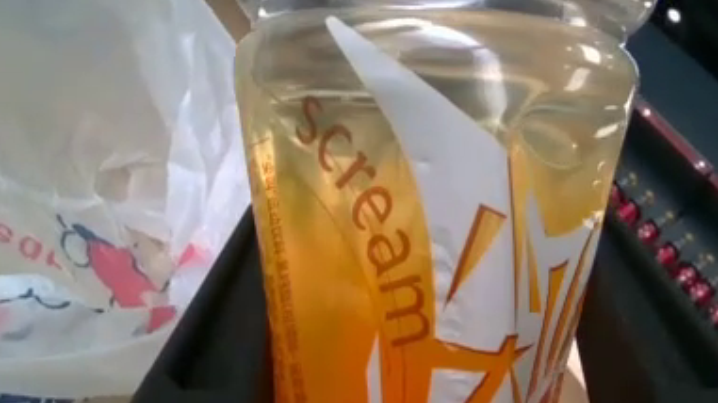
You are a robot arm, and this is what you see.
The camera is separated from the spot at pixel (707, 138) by 1838mm.
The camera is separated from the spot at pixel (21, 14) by 347mm.
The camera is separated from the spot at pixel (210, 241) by 347mm.
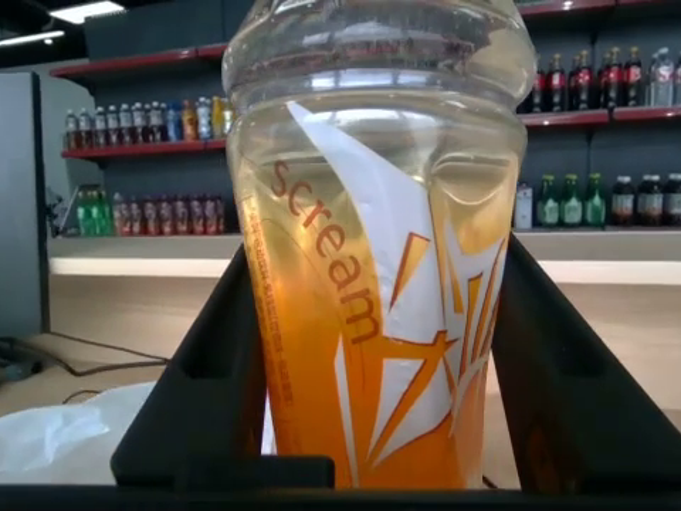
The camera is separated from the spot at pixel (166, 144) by 1839mm.
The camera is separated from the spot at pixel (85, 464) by 260mm.
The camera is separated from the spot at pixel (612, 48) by 1606mm.
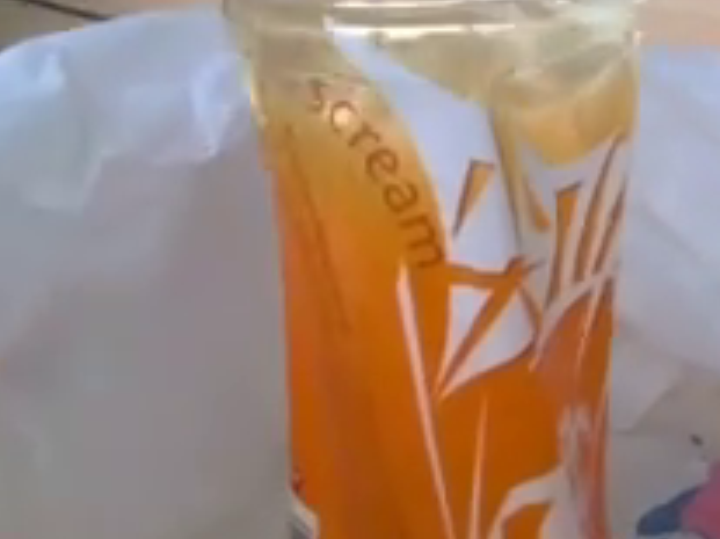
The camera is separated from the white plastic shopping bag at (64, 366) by 224mm.
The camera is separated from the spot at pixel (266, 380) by 275mm.
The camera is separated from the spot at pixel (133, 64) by 218mm.
